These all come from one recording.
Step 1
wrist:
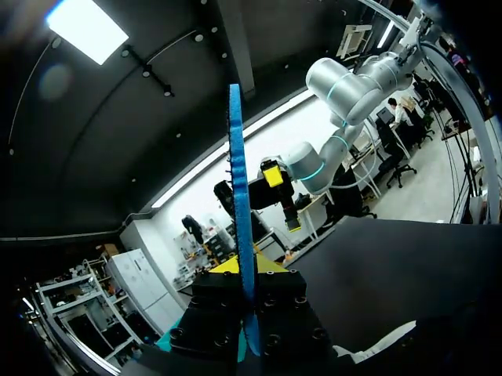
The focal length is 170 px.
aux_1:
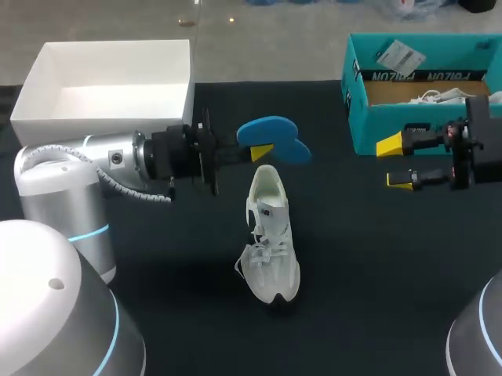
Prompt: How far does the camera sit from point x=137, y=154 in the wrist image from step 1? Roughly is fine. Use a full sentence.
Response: The range from the camera to point x=137, y=154 in the wrist image from step 1 is 262 cm.

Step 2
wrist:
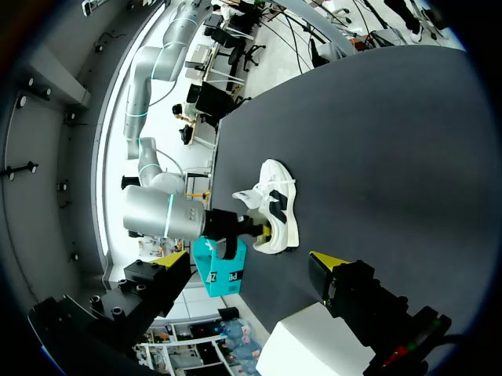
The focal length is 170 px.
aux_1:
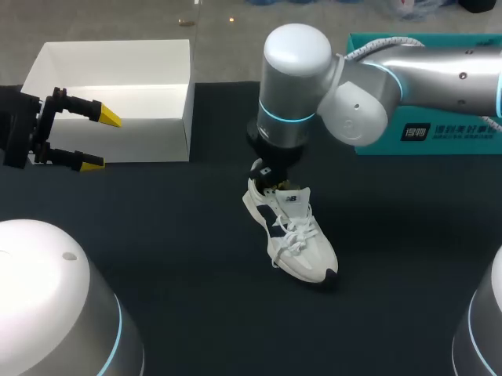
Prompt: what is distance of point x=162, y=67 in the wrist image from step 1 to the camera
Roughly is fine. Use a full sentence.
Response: The z-distance from the camera to point x=162, y=67 in the wrist image from step 1 is 151 cm.

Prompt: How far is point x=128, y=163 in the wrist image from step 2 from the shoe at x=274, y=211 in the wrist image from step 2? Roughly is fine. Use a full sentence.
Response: The Euclidean distance from point x=128, y=163 in the wrist image from step 2 to the shoe at x=274, y=211 in the wrist image from step 2 measures 340 cm.

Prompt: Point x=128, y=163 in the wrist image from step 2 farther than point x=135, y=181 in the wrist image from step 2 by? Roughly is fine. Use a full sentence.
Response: Taking point x=135, y=181 in the wrist image from step 2 as the reference, point x=128, y=163 in the wrist image from step 2 is farther away by 65 cm.

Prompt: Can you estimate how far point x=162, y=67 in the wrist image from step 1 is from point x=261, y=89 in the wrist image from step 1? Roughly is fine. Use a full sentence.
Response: The distance of point x=261, y=89 in the wrist image from step 1 from point x=162, y=67 in the wrist image from step 1 is about 213 cm.

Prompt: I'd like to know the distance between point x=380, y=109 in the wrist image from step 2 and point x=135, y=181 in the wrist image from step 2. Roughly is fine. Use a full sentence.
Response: Between point x=380, y=109 in the wrist image from step 2 and point x=135, y=181 in the wrist image from step 2, the distance is 263 cm.

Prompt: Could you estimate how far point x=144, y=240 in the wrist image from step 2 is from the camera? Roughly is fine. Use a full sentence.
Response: The depth of point x=144, y=240 in the wrist image from step 2 is 305 cm.

